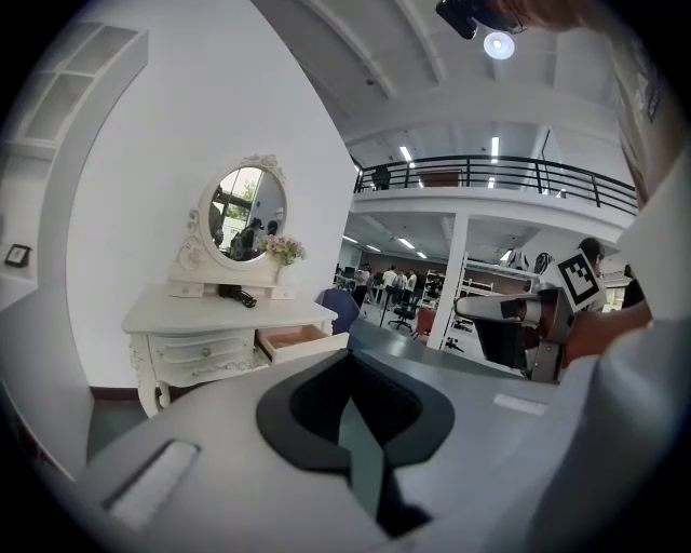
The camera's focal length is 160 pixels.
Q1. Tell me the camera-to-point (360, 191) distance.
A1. 397 centimeters

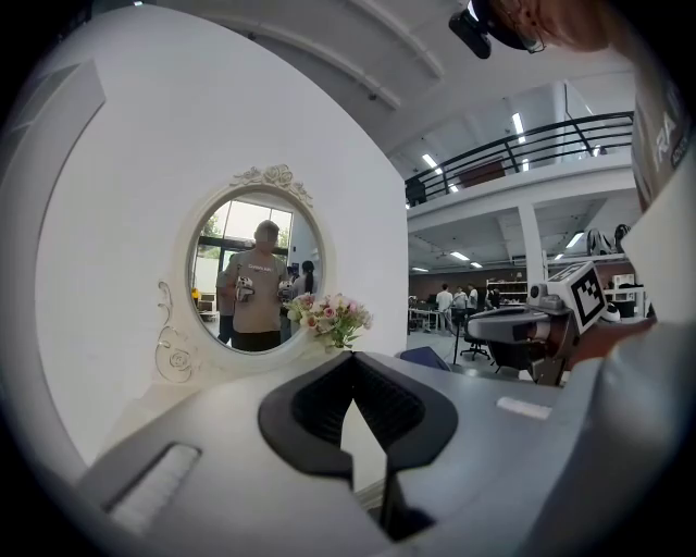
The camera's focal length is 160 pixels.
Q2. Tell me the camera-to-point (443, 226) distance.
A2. 285 centimeters

